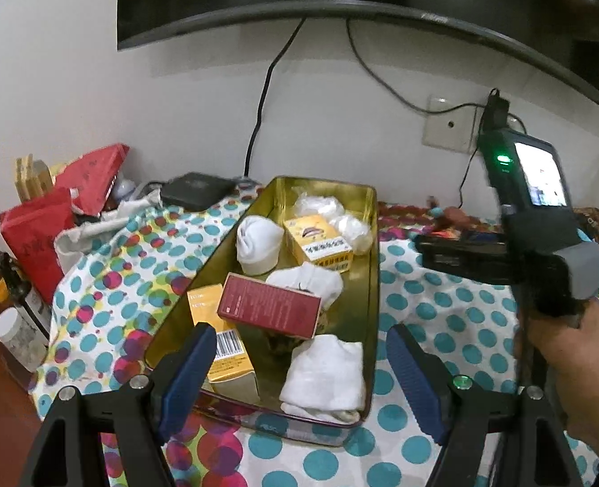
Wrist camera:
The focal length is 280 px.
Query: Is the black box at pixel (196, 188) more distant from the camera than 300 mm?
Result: Yes.
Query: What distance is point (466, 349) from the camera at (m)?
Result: Approximately 0.222 m.
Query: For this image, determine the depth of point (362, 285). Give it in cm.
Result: Approximately 29.9 cm.
